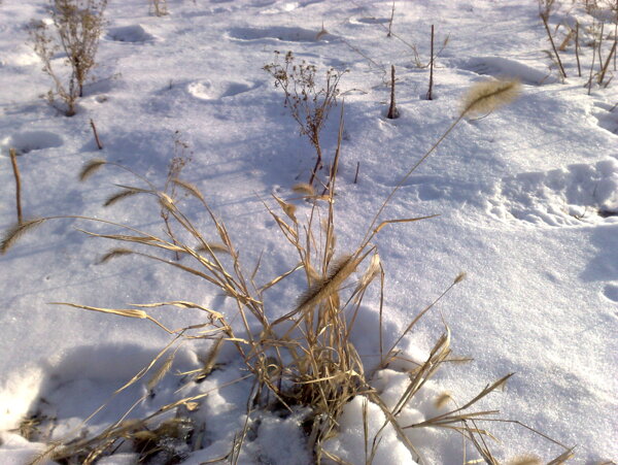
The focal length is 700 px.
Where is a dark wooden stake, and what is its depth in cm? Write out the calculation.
Pixel: (16, 184)
Endpoints: (12, 148), (21, 225)
Size in the image = sqrt((21 - 12)^2 + (225 - 148)^2) = 78 px
Real size ≈ 9.8 cm
Depth = focal length * real size / size in the image = 700 * 9.8 / 78 = 87.9 cm
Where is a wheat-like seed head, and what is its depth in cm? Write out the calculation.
Pixel: (489, 96)
Endpoints: (461, 106), (520, 85)
Size in the image = sqrt((520 - 461)^2 + (106 - 85)^2) = 63 px
Real size ≈ 6.8 cm
Depth = focal length * real size / size in the image = 700 * 6.8 / 63 = 75.6 cm
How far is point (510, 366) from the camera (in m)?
0.807
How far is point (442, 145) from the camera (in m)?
1.163
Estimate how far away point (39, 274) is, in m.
0.921
